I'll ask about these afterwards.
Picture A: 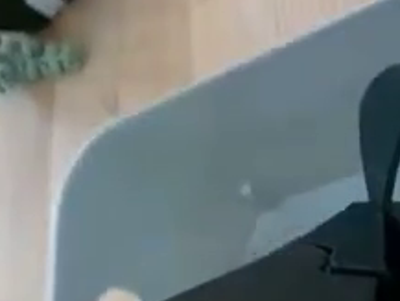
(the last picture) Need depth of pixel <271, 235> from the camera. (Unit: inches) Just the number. 8.2
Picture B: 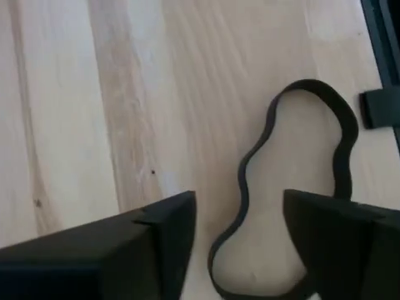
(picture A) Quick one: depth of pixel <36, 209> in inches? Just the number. 12.5
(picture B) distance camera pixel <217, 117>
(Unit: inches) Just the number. 6.7
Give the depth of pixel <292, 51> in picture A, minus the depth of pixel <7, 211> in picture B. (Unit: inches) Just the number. -0.8
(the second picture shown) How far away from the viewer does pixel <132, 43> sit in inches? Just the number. 6.8
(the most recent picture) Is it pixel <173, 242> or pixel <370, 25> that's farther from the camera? pixel <370, 25>
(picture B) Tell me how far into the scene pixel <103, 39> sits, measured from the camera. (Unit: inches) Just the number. 6.8
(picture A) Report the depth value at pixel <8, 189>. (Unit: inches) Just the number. 13.3
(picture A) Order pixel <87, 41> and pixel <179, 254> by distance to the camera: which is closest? pixel <179, 254>
